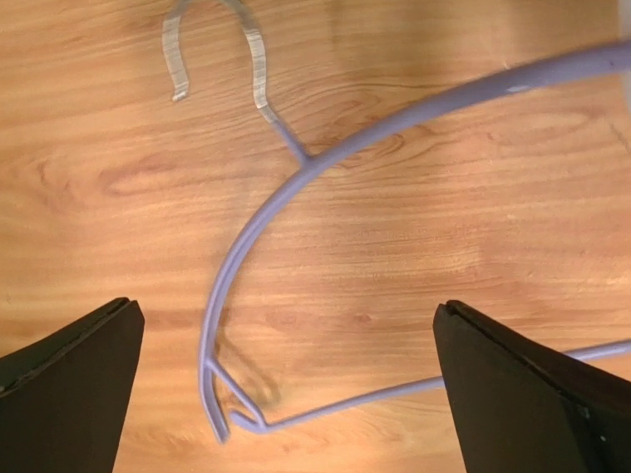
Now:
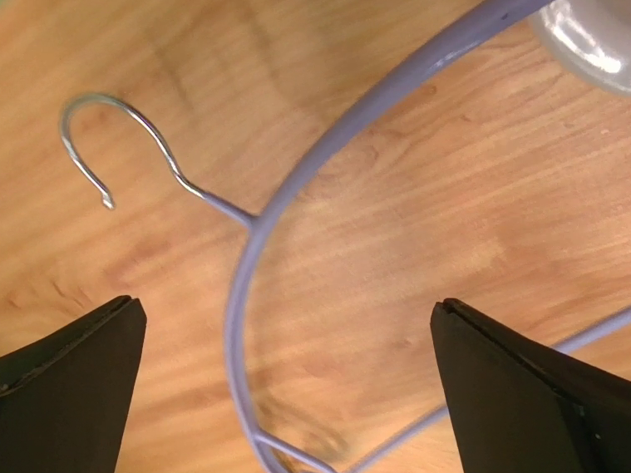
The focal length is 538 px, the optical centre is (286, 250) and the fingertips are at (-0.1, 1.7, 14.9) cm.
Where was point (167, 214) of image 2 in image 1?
[186, 137]
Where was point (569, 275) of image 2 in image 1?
[525, 297]
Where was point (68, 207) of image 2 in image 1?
[87, 98]
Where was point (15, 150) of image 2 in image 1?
[49, 22]
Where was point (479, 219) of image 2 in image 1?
[469, 227]
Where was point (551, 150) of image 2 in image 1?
[549, 187]
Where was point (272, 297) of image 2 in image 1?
[260, 244]
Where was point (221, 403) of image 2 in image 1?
[174, 330]
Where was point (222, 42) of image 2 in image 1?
out of view
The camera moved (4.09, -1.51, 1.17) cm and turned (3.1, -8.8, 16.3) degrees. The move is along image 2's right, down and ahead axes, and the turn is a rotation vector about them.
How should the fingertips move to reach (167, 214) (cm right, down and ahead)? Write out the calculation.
In image 1: (186, 137)
Lens distortion: small
Corrected for the turn = (186, 137) rotated by (-3.1, 8.8, -16.3) degrees = (246, 189)
Parallax in x = 246 - 167 = 79 px
Pixels from centre = 246 - 286 = -40 px
Depth = (focal length * move right - pixels from centre * move ahead) / parallax = (538 * 4.09 - (-40) * 1.17) / 79 = (2200.42 - (-46.8)) / 79 = 2247.22 / 79 = 28.4 cm
Right of the camera = (x - centre x) * depth / focal length = (167 - 286) * 28.4 / 538 = -6.3 cm
Down from the camera = (y - centre y) * depth / focal length = (214 - 250) * 28.4 / 538 = -1.9 cm
Offset = (right, down, depth) - fingertips = (-6.3, -1.9, 28.4) - (-0.1, 1.7, 14.9) = (-6.2, -3.6, 13.5) cm
Would closing now pinch that exact spot? no
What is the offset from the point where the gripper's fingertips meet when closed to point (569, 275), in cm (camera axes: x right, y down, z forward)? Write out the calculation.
In image 1: (525, 297)
Lens distortion: small
Corrected for the turn = (525, 297) rotated by (-3.1, 8.8, -16.3) degrees = (640, 244)
Parallax in x = 640 - 569 = 71 px
Pixels from centre = 640 - 286 = 354 px
Depth = (focal length * move right - pixels from centre * move ahead) / parallax = (538 * 4.09 - 354 * 1.17) / 71 = (2200.42 - 414.18) / 71 = 1786.24 / 71 = 25.2 cm
Right of the camera = (x - centre x) * depth / focal length = (569 - 286) * 25.2 / 538 = 13.3 cm
Down from the camera = (y - centre y) * depth / focal length = (275 - 250) * 25.2 / 538 = 1.2 cm
Offset = (right, down, depth) - fingertips = (13.3, 1.2, 25.2) - (-0.1, 1.7, 14.9) = (13.4, -0.5, 10.3) cm
Would closing now pinch that exact spot? no
